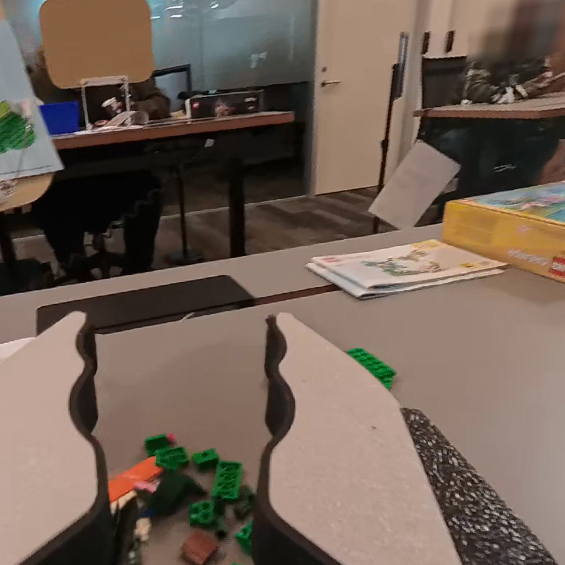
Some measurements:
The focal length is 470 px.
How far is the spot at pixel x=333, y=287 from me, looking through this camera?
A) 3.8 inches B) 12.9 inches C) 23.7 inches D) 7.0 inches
C) 23.7 inches
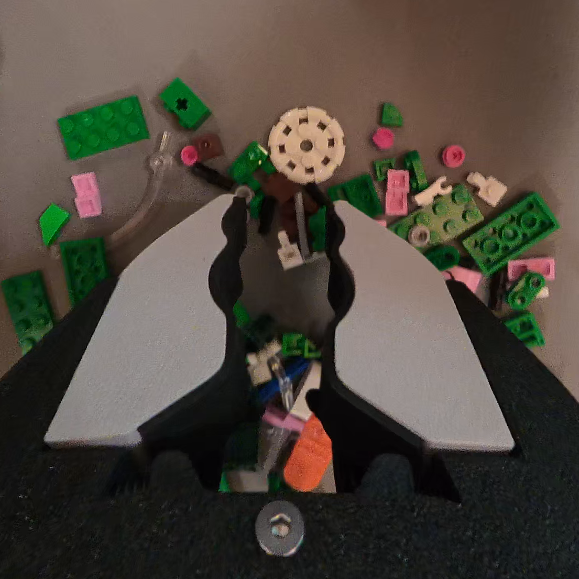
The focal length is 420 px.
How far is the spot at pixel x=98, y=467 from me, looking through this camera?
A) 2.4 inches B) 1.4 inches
A) 2.4 inches
